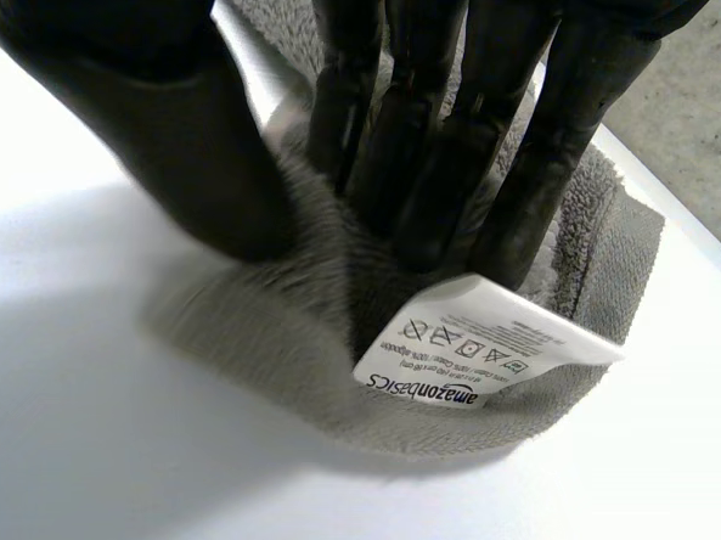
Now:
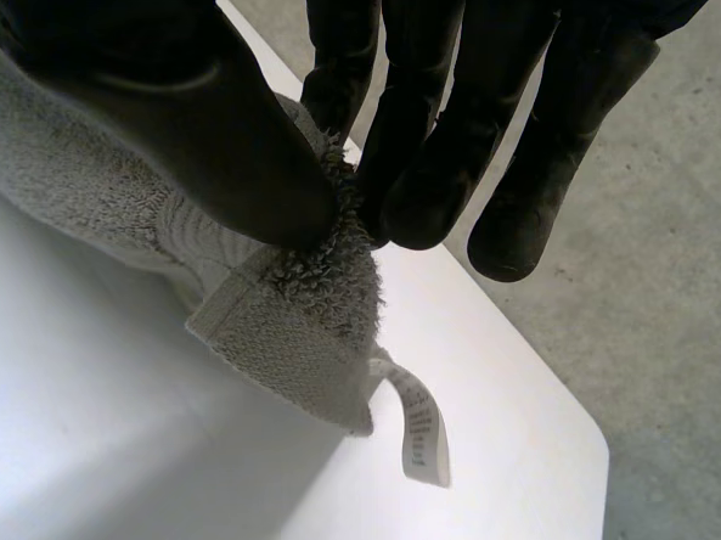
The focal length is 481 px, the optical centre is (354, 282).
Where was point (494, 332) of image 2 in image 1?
out of view
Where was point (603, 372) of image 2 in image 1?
out of view
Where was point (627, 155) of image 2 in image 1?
out of view
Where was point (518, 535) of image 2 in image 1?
out of view
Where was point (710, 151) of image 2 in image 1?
out of view
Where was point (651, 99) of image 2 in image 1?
out of view
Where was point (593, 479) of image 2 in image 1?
out of view
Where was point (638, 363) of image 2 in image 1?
out of view
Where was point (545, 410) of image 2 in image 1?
out of view
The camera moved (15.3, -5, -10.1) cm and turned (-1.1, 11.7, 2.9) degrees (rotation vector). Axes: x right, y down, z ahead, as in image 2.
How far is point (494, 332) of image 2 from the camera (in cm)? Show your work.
Match in image 1: out of view, so can't triangulate
Depth by eye ≈ 68.3 cm
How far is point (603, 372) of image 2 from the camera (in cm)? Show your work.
Match in image 1: out of view, so can't triangulate
Depth by eye ≈ 69.5 cm
